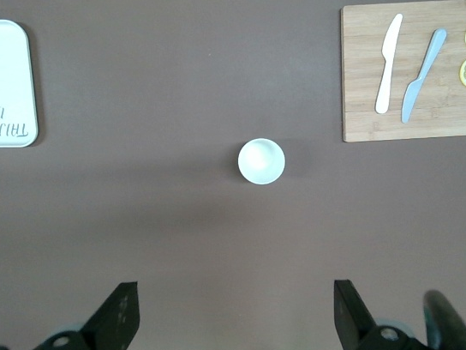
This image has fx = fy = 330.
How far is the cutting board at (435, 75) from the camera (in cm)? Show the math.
Actual span ~ 24.0 cm
Edge pixels: (432, 2), (439, 135)
Span in the image = sqrt((439 - 432)**2 + (135 - 2)**2) = 133 px
Distance = focal length * actual span / span in the image = 330 * 24.0 / 133 = 59.5 cm
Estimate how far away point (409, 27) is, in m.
0.591
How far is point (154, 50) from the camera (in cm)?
59.1
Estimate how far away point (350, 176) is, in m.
0.638
